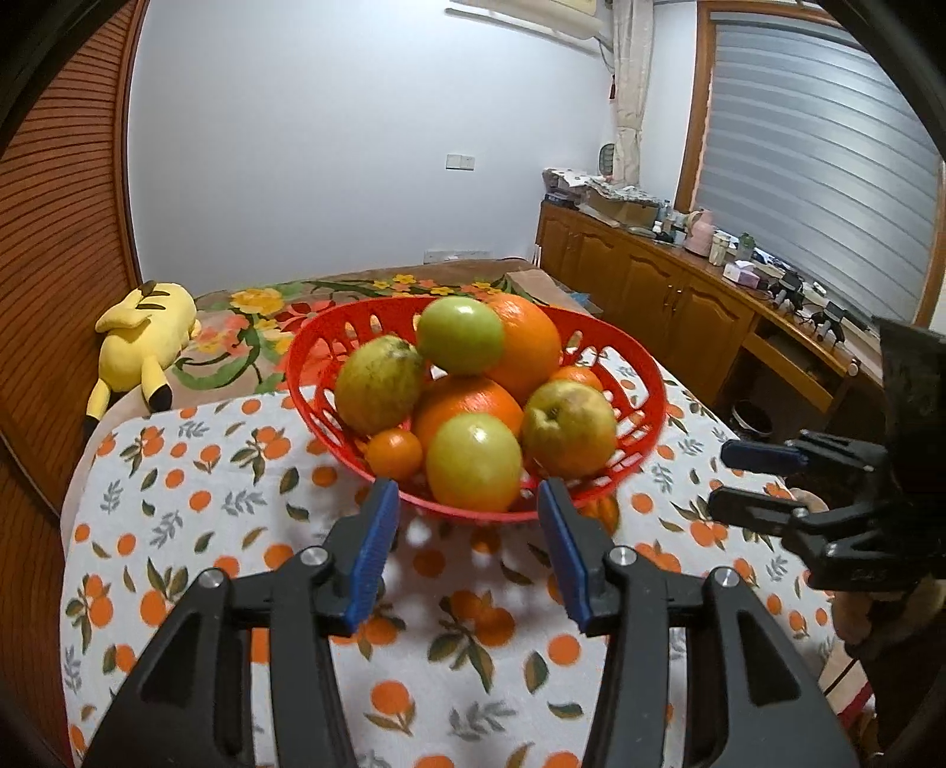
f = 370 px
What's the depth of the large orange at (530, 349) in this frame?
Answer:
That's 25.8 cm.
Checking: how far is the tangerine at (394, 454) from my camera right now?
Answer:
Maybe 20.6 cm.
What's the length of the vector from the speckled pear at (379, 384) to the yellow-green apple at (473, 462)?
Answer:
Approximately 8.1 cm.
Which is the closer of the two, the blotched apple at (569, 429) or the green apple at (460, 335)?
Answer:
The blotched apple is in front.
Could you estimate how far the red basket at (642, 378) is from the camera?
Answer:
The camera is 24.6 cm from the red basket at (642, 378).
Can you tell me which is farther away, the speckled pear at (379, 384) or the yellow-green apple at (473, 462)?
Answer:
That's the speckled pear.
